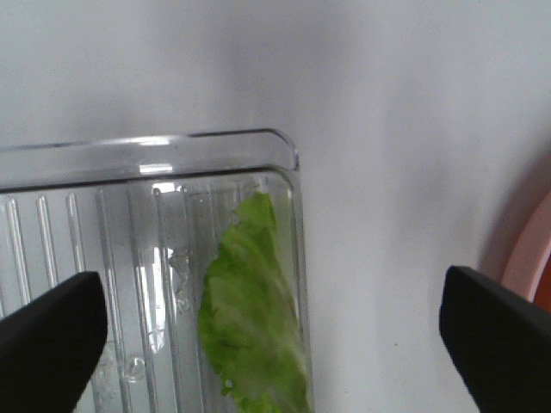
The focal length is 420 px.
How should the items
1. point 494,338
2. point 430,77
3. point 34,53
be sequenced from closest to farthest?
point 494,338 → point 34,53 → point 430,77

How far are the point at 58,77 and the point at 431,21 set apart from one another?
155 millimetres

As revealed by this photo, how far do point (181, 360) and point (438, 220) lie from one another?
0.429 ft

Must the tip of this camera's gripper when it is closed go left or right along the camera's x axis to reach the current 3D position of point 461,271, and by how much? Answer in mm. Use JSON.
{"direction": "right", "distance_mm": 50}

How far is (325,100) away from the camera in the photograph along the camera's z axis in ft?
0.597

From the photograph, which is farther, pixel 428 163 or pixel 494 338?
pixel 428 163

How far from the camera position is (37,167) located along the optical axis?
0.552ft

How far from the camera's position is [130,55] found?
0.169m

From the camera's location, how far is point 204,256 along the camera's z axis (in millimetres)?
182

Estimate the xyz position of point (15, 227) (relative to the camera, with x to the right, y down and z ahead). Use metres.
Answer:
(-0.102, 0.016, 0.170)

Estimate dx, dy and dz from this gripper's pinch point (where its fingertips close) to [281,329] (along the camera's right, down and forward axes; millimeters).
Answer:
(2, 3, -15)

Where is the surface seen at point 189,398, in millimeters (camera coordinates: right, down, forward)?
(-37, 93, 188)

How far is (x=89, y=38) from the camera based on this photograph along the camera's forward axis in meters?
0.166

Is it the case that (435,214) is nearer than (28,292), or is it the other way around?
(28,292)

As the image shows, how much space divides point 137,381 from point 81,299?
9.8 centimetres

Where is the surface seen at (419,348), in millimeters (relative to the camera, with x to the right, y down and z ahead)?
(69, 76, 202)

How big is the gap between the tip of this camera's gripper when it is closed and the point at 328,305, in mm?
79

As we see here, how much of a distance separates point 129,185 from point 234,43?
7.2 centimetres

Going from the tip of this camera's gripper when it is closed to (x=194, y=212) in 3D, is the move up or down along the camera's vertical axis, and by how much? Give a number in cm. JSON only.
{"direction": "up", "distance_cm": 2.1}

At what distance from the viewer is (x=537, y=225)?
18.1 cm

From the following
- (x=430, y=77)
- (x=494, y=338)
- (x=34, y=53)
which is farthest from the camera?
(x=430, y=77)

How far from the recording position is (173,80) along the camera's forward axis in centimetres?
17.2

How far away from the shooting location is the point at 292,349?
0.339 ft

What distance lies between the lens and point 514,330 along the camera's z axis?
0.090 m

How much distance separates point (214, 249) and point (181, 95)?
6.6cm

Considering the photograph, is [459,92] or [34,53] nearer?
[34,53]

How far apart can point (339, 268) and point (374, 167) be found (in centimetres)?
4.8
